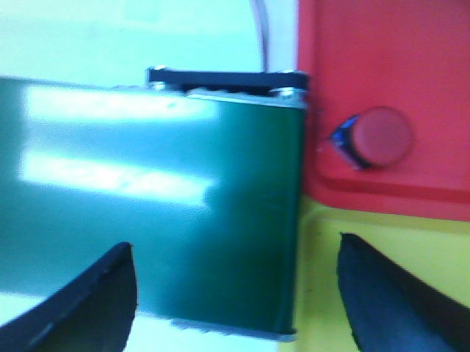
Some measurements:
Operator: I need the approach-axis distance from the fingertips to the red tray at pixel (397, 55).
(a) 41.7 cm
(b) 23.0 cm
(c) 12.7 cm
Robot: b
Operator: The gripper needs to line up with the red tray at pixel (397, 55); what side-to-side move does that take?
(a) left 13.7 cm
(b) right 13.7 cm
Robot: b
